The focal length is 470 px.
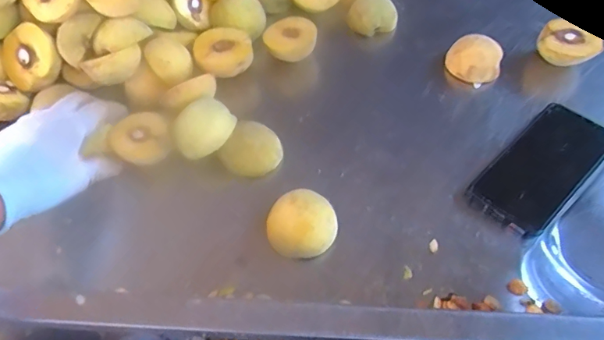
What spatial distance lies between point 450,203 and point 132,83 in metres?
0.38

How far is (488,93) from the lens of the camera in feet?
1.81

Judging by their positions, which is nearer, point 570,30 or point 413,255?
point 413,255

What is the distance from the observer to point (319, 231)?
1.389ft

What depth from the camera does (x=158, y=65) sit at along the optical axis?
0.53 m

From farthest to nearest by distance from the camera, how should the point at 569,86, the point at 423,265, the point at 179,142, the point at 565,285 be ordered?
the point at 569,86
the point at 179,142
the point at 423,265
the point at 565,285

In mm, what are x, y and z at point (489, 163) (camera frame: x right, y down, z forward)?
(197, -7, 492)

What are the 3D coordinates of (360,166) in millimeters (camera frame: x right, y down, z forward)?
(63, -4, 508)

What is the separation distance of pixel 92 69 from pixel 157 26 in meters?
0.09

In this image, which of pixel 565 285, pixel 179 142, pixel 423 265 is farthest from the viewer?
pixel 179 142

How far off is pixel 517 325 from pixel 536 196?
0.507ft

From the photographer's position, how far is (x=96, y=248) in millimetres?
458

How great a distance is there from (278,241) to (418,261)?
0.13 metres

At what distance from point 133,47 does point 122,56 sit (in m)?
0.02

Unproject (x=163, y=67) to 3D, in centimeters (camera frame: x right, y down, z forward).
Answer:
(-15.8, -11.7, 53.5)

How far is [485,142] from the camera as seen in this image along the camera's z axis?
20.04 inches

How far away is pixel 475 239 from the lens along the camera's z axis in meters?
0.45

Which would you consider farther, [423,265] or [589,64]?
[589,64]

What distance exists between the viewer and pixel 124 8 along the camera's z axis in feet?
1.71

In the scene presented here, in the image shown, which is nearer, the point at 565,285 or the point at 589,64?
the point at 565,285

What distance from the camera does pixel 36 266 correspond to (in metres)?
0.44

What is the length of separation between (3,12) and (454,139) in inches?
21.10

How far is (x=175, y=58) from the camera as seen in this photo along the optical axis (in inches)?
21.45
